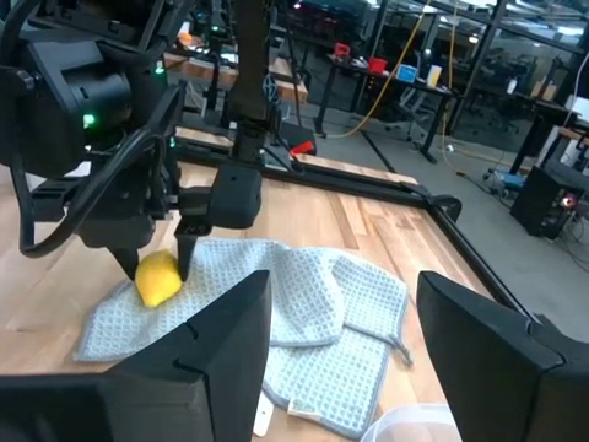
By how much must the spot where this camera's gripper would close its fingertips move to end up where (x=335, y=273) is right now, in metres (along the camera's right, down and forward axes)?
(0.031, 0.041, 0.349)

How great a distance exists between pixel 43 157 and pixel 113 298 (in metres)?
0.173

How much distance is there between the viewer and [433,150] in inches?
185.88

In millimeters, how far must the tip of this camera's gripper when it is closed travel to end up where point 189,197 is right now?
263

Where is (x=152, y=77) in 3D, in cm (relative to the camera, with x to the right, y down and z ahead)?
(-9.3, -9.4, 26.8)

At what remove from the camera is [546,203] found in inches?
128.40

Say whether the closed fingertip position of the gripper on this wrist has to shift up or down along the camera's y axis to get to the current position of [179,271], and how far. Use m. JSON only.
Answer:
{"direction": "down", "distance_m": 0.031}

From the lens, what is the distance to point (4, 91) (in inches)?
8.59

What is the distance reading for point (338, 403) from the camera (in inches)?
13.39

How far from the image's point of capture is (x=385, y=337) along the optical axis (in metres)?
0.423

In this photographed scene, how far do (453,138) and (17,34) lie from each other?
481.7cm

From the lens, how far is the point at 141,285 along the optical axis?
37.4 cm

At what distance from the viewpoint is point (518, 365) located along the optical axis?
63 mm

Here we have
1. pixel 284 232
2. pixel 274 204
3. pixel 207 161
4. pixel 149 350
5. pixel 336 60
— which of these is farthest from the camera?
pixel 336 60

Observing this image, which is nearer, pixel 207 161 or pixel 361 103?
pixel 207 161

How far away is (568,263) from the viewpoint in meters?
2.996

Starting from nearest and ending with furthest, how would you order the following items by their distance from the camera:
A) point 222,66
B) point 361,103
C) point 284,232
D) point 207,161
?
point 284,232, point 207,161, point 222,66, point 361,103

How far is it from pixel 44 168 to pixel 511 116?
4.907 m

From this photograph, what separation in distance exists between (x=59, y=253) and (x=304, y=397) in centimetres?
29.0

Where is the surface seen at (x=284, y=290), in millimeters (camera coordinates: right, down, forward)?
(-11, 76, 441)

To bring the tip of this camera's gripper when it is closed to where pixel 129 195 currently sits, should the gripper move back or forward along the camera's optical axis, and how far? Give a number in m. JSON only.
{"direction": "forward", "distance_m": 0.180}

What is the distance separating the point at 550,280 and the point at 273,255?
2.865 metres

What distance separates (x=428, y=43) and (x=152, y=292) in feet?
14.053

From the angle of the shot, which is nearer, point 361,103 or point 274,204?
point 274,204

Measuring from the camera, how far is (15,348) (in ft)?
1.047

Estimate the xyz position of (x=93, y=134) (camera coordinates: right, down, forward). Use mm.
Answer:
(-120, -52, 245)

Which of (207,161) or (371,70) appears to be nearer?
(207,161)
